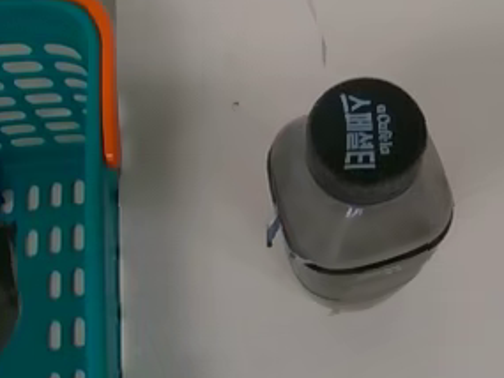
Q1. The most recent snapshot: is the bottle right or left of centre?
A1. Right

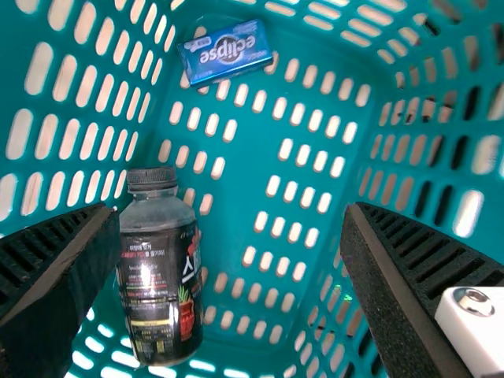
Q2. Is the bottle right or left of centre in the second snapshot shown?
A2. Left

